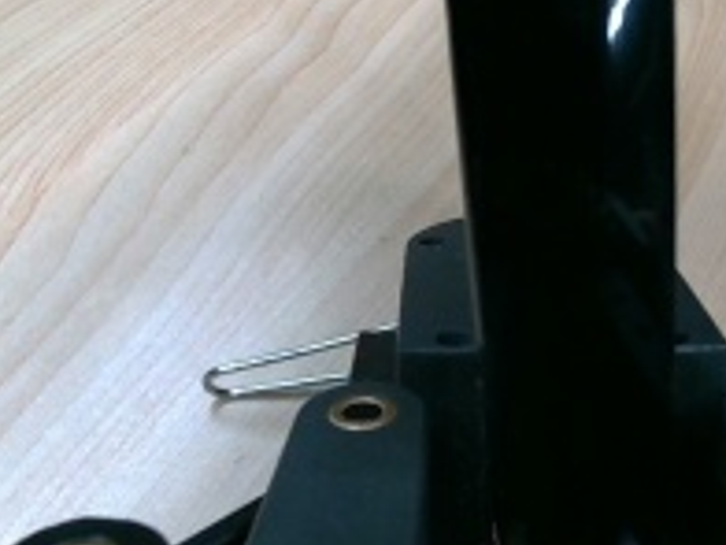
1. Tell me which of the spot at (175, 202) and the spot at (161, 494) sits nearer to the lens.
The spot at (161, 494).
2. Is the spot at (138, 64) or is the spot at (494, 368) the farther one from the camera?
The spot at (138, 64).
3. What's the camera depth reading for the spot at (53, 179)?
Around 26.7 cm.
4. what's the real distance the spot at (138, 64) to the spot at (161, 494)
Around 16.6 cm.
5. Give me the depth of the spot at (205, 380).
Around 22.2 cm.
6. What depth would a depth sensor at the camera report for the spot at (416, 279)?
Around 10.2 cm.
